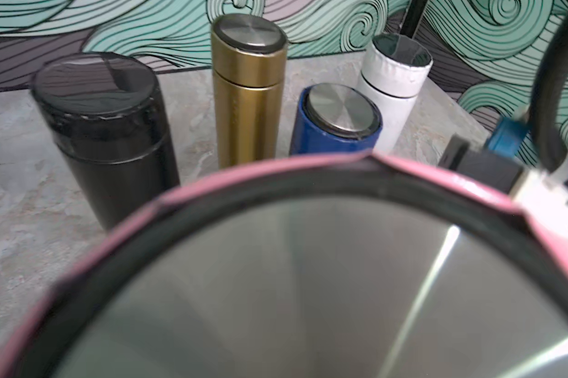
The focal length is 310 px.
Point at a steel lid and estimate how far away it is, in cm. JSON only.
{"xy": [339, 110], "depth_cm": 21.6}
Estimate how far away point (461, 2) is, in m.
0.72
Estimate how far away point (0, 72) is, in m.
0.46
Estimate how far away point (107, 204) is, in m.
0.21
